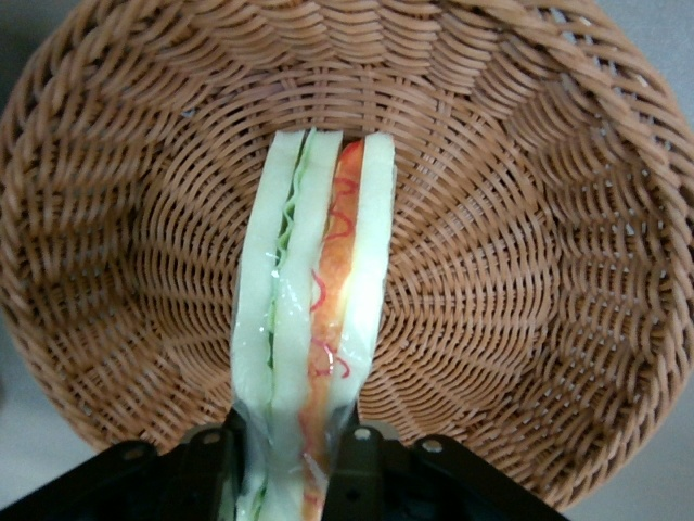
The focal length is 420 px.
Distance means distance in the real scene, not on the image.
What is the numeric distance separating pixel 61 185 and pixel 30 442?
0.241 meters

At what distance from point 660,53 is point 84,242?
0.262m

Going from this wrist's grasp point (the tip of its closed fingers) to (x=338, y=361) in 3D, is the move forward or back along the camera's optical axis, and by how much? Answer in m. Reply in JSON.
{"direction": "back", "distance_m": 0.031}

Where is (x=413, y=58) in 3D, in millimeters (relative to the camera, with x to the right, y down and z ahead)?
(24, -78, 157)

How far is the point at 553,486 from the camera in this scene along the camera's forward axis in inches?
7.91

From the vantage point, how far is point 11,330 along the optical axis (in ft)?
0.620

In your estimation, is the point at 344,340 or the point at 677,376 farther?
the point at 677,376

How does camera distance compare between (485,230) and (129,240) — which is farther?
(129,240)

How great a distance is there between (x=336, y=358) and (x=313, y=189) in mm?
58

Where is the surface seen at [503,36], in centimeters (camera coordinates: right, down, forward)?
(4.8, -7.1, 13.0)

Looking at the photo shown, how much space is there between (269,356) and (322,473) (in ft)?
0.137

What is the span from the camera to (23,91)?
0.142m

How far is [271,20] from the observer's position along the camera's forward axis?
0.481ft

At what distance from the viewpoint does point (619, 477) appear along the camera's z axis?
27.3 centimetres

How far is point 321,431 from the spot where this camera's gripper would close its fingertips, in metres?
0.030

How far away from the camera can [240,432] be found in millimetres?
127

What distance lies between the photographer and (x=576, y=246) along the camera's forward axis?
0.609 feet

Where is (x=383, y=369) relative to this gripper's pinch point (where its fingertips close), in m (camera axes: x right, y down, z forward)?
(0.030, 0.004, 0.067)

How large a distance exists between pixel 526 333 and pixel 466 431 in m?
0.072

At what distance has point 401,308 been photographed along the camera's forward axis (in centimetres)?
21.2

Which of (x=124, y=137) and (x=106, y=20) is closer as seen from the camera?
(x=106, y=20)

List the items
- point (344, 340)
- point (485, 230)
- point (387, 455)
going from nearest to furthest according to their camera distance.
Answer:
point (387, 455) → point (344, 340) → point (485, 230)

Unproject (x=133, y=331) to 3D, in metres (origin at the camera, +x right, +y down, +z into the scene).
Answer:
(-0.119, 0.036, 0.231)

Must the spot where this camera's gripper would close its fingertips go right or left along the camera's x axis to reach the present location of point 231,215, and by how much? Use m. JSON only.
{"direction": "left", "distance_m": 0.044}

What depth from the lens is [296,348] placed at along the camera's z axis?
0.131m

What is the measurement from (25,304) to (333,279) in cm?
14.5

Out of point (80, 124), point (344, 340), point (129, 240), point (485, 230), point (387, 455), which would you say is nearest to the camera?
point (387, 455)
